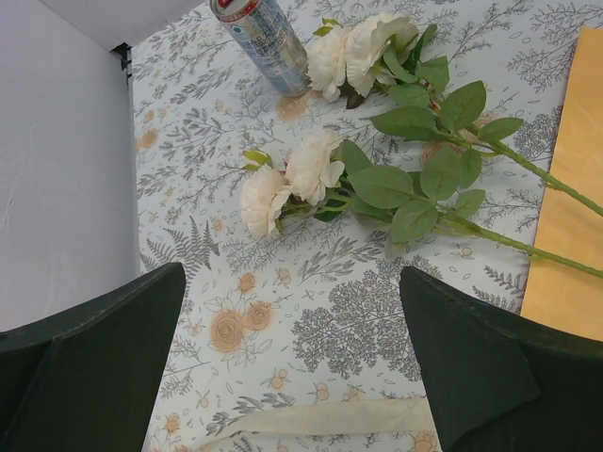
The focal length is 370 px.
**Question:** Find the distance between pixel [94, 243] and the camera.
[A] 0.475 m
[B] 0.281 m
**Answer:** A

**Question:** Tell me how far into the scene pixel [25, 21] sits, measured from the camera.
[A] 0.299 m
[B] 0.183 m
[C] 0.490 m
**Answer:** C

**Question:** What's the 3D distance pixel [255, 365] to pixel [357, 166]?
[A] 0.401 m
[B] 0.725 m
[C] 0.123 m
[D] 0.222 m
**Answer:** D

